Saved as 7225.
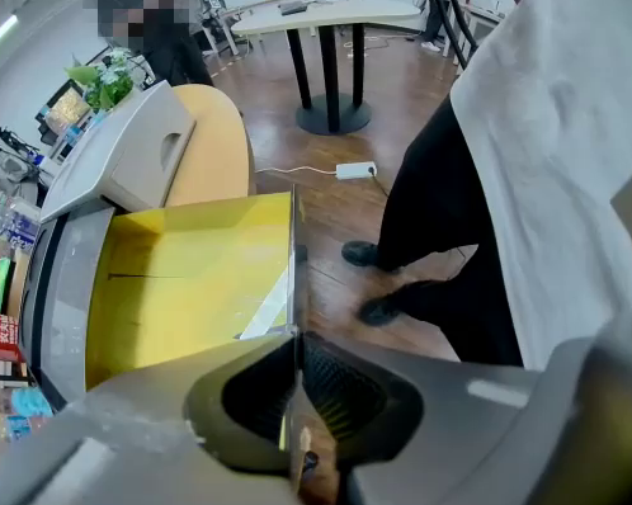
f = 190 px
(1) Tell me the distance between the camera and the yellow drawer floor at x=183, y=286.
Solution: Approximately 143 mm.
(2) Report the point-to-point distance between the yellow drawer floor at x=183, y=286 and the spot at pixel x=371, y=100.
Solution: Approximately 1751 mm.
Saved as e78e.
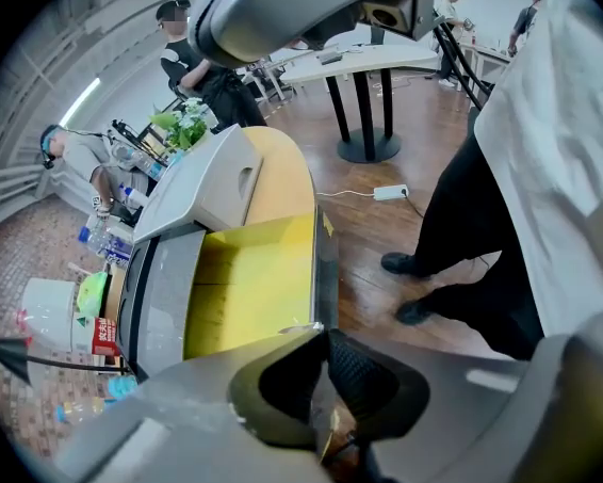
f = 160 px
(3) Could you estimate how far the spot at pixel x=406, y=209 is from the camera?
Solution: Approximately 896 mm.
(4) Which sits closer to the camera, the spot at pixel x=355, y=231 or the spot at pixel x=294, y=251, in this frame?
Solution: The spot at pixel x=294, y=251.
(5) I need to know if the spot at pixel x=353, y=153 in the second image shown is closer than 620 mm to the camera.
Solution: No.
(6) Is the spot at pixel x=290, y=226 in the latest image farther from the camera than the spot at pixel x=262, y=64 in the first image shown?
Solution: No.
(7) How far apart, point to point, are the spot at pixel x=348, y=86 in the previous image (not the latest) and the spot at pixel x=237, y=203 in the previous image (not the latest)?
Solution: Approximately 1872 mm.
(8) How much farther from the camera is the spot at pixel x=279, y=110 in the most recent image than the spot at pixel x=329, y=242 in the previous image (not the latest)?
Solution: 1469 mm.
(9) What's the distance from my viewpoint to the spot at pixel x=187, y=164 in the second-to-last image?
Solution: Approximately 197 mm.
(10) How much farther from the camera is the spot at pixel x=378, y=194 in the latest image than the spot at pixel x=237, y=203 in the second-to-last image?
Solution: 856 mm.
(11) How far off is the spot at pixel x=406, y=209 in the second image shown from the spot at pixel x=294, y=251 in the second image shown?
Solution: Approximately 1024 mm.
